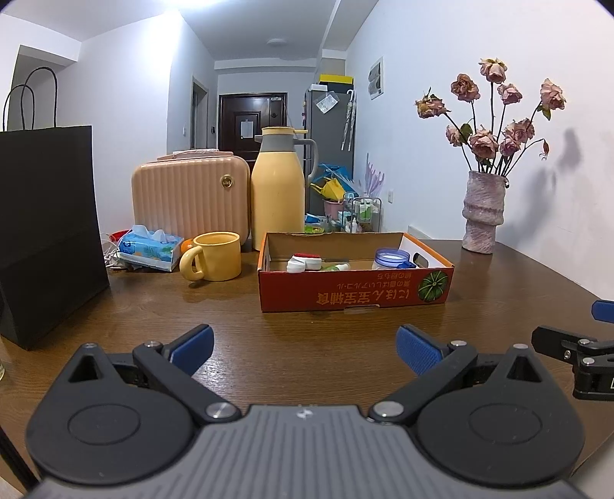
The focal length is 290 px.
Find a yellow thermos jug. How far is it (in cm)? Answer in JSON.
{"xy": [276, 192], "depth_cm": 67.2}
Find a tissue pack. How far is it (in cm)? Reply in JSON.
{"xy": [149, 250], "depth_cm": 55.3}
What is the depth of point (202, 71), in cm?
330.8
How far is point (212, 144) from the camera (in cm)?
425.1
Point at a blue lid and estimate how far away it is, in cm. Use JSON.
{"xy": [392, 258], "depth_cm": 50.3}
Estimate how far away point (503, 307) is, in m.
0.443
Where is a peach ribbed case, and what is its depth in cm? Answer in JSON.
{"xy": [189, 198], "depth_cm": 64.4}
